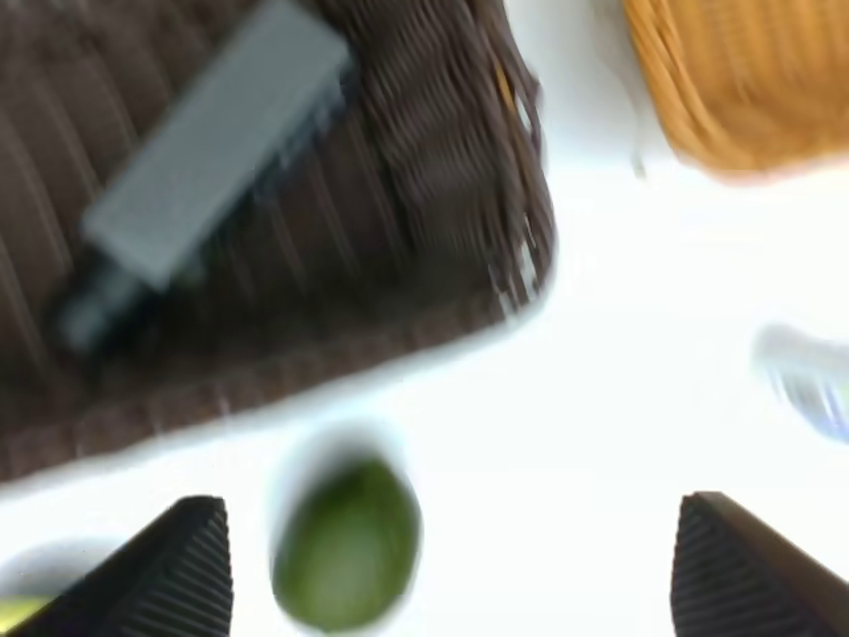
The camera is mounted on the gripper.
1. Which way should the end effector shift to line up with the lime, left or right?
left
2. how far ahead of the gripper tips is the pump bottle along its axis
about 16.0 centimetres
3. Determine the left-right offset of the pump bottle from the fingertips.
left 7.7 centimetres
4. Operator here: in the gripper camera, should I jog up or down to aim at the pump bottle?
up
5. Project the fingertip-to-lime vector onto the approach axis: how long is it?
about 14.9 centimetres
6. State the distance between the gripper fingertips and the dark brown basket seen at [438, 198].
about 19.2 centimetres
